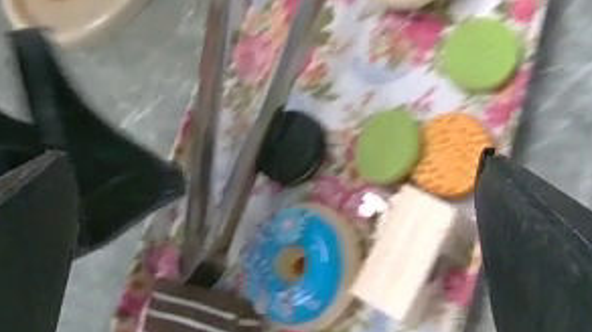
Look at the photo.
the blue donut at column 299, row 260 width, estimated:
6.2 cm
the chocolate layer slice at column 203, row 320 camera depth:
45.5 cm
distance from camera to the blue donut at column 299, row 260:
43.4 cm
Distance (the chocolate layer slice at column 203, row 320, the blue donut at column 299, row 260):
7.0 cm
